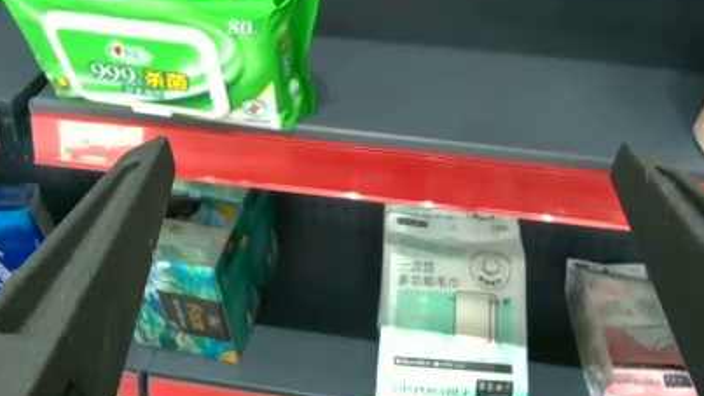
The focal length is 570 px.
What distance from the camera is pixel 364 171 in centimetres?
37.5

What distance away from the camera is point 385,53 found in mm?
462

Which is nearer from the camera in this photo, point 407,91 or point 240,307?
point 407,91

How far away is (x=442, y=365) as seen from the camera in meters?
0.629

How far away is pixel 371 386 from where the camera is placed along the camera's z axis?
646 millimetres

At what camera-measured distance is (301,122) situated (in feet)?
1.267

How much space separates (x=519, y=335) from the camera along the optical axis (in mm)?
640

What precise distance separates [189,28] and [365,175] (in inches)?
5.51

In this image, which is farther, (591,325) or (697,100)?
(591,325)

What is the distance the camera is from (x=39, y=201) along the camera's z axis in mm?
657

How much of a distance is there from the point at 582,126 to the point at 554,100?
0.112 ft

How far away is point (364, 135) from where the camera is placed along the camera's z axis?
1.240 feet

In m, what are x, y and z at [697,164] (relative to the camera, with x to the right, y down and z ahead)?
(0.232, -0.022, 0.383)

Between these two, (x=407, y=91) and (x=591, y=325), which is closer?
(x=407, y=91)

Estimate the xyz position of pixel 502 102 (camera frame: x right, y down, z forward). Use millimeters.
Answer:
(110, -70, 418)

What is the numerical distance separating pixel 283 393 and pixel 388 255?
7.53 inches

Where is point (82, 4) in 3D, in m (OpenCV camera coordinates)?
(-0.151, -0.109, 0.319)

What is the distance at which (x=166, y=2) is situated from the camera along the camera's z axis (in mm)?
312

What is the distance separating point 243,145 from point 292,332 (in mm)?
376

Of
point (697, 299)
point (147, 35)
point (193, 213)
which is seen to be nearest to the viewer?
point (697, 299)

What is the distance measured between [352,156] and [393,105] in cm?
6.0

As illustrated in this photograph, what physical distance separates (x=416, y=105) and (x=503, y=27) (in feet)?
0.505

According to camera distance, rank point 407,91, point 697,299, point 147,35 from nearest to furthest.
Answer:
point 697,299, point 147,35, point 407,91
